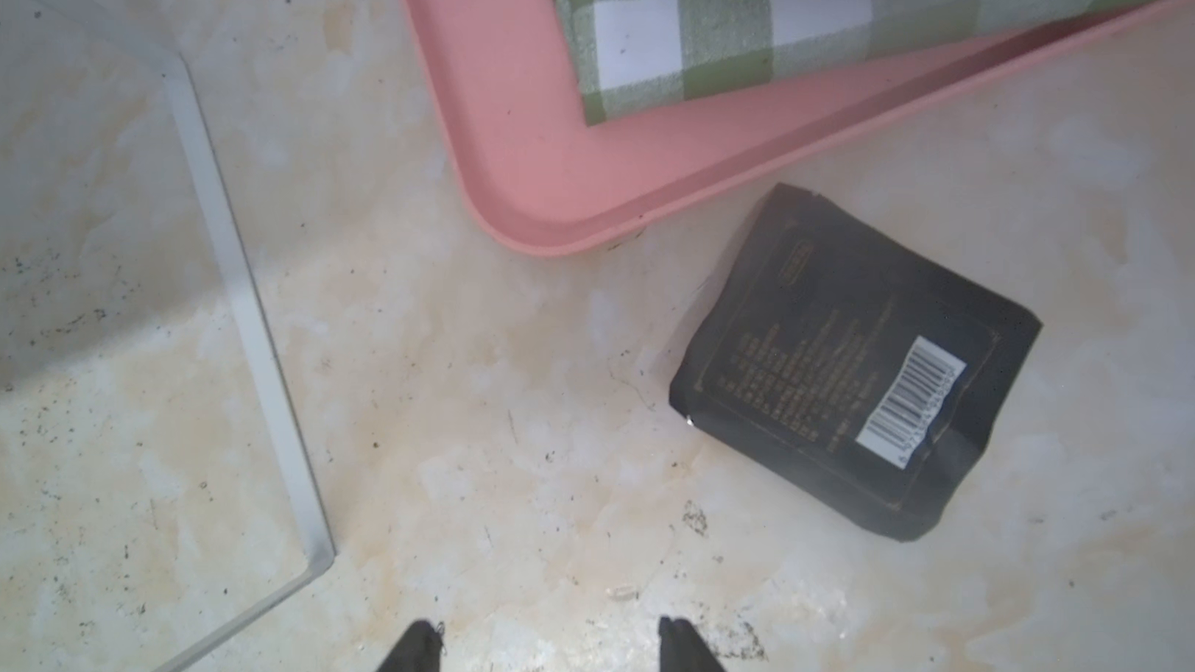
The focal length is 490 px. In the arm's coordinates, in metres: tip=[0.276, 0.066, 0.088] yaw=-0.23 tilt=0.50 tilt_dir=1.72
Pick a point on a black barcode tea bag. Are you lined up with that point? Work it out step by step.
Black barcode tea bag: pixel (853, 358)
Where the gripper would land: (599, 506)
Gap right in the picture ≈ 0.078 m
Gap up in the picture ≈ 0.048 m
Picture right, in the arm's axes = (cos(yaw), sin(yaw)) = (cos(-0.23), sin(-0.23)) = (0.974, -0.228)
Picture up, in the arm's axes = (-sin(yaw), cos(yaw)) = (0.228, 0.974)
Move = gap right × picture right + gap up × picture up = 0.078 × (0.974, -0.228) + 0.048 × (0.228, 0.974) = (0.087, 0.029) m
Goal = tip + move = (0.276, 0.066) + (0.087, 0.029) = (0.363, 0.095) m
Length of the move = √(0.087² + 0.029²) = 0.092 m
Lined up (within 0.02 m)? 0.092 ≥ 0.02, so no
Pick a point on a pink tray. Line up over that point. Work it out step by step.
Pink tray: pixel (564, 183)
Where the gripper would land: (599, 506)
Gap right in the picture ≈ -0.013 m
Gap up in the picture ≈ 0.103 m
Picture right, in the arm's axes = (cos(yaw), sin(yaw)) = (cos(-0.23), sin(-0.23)) = (0.974, -0.228)
Picture up, in the arm's axes = (-sin(yaw), cos(yaw)) = (0.228, 0.974)
Move = gap right × picture right + gap up × picture up = -0.013 × (0.974, -0.228) + 0.103 × (0.228, 0.974) = (0.011, 0.103) m
Goal = tip + move = (0.276, 0.066) + (0.011, 0.103) = (0.287, 0.169) m
Length of the move = √(0.011² + 0.103²) = 0.104 m
Lined up before the move (within 0.02 m)? 0.104 ≥ 0.02, so no
